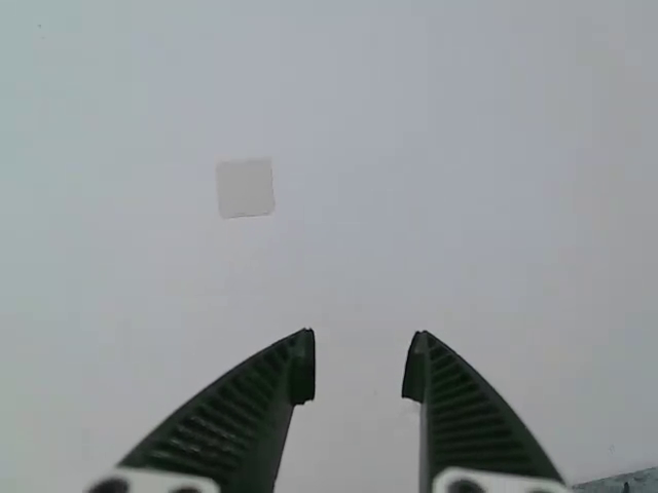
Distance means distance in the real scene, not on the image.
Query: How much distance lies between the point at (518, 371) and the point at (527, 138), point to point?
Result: Roughly 8.1 inches
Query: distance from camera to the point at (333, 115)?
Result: Roughly 15.3 inches
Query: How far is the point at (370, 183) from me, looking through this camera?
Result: Roughly 15.6 inches
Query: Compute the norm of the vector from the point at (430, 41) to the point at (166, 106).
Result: Roughly 8.9 inches
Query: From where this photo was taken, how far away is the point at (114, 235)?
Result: Roughly 14.8 inches
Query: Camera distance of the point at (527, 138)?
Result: Roughly 16.0 inches
